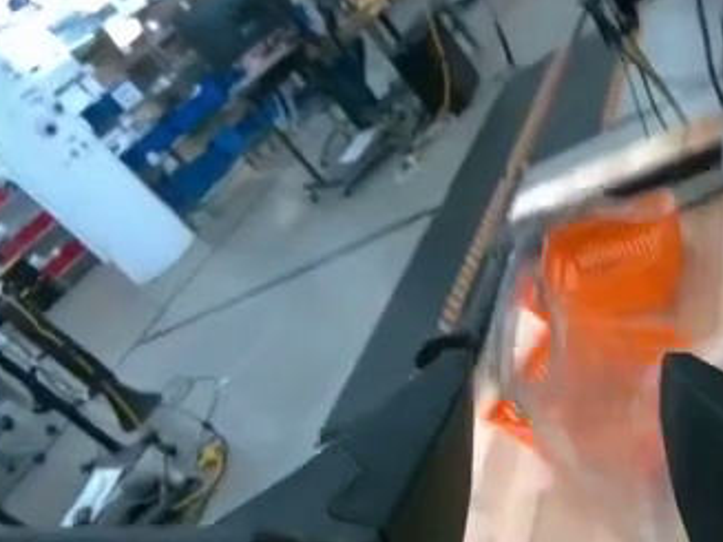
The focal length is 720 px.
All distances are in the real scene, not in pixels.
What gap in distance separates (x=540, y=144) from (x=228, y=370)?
6.532ft

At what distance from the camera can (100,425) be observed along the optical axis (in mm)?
3885

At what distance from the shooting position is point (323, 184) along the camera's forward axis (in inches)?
203.79

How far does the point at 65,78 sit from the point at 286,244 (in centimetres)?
227.7

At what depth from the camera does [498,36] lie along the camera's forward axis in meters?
5.236

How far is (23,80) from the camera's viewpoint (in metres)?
5.767

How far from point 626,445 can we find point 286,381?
114.29 inches

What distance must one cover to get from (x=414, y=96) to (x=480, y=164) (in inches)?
51.86

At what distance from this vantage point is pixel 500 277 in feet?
2.727

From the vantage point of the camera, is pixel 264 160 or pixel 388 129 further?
pixel 264 160

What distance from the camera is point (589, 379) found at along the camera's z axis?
23.28 inches

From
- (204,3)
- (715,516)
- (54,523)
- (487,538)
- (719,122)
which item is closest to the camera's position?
(715,516)

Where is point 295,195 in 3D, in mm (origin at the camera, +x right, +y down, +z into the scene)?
(-483, -587, 5777)

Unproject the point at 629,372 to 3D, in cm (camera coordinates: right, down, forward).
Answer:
(21.8, 8.4, 55.7)

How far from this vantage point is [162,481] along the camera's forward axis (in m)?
3.323

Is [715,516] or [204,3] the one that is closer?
[715,516]

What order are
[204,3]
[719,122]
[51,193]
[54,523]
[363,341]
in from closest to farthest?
1. [719,122]
2. [363,341]
3. [54,523]
4. [204,3]
5. [51,193]

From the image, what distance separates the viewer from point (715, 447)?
0.255 ft

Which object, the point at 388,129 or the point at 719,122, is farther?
the point at 388,129

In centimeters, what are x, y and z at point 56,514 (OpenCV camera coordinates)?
(-137.7, 112.5, 365.8)

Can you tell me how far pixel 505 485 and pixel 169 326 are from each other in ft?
16.382

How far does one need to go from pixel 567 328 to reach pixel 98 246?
234.06 inches

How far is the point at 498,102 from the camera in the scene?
434.6 cm
